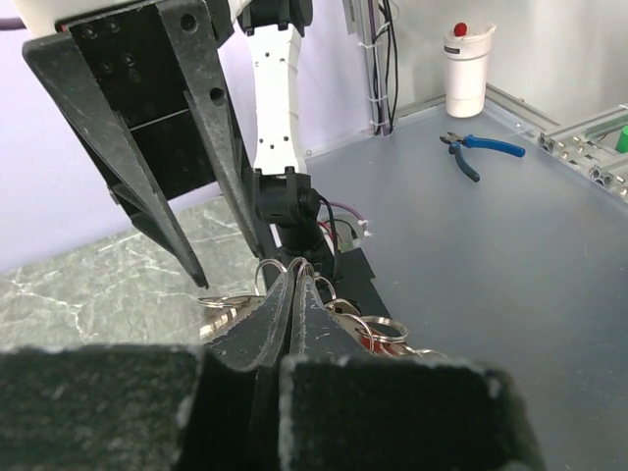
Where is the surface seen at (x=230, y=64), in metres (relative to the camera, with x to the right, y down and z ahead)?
(-0.153, -0.322, 0.707)

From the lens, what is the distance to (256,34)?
49.1cm

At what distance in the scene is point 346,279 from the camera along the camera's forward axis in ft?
1.835

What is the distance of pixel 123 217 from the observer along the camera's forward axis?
82.9cm

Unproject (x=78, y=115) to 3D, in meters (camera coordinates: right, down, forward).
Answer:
(-0.100, -0.053, 0.163)

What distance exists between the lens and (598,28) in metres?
0.969

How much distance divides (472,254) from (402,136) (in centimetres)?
35.1

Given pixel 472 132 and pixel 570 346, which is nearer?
pixel 570 346

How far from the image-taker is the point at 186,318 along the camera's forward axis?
0.581 meters

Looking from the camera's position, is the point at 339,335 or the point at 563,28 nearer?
the point at 339,335

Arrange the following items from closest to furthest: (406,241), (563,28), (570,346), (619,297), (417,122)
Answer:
(570,346)
(619,297)
(406,241)
(417,122)
(563,28)

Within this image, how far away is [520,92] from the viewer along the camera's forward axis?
3.357 ft

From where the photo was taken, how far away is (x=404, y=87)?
923 millimetres

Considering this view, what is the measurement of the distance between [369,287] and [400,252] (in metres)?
0.078

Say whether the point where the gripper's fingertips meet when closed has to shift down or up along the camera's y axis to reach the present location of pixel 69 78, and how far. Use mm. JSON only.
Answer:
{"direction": "up", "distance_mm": 84}

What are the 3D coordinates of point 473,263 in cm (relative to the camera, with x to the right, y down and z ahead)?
(22.3, 3.5, 53.1)

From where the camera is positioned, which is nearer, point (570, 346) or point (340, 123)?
point (570, 346)

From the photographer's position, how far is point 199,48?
0.175 meters

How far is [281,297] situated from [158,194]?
92 millimetres

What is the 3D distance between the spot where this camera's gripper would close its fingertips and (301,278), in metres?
0.009

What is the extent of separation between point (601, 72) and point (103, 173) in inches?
52.13

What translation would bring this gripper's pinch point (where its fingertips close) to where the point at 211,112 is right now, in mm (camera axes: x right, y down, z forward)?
(-42, -77, 30)

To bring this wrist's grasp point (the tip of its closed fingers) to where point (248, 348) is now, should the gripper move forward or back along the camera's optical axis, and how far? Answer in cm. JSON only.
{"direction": "back", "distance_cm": 7.0}

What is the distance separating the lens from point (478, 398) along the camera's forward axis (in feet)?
0.103

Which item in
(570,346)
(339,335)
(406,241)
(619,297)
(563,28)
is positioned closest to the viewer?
(339,335)

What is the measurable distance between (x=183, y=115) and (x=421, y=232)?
18.17 inches

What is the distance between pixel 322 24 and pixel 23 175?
2.074 ft
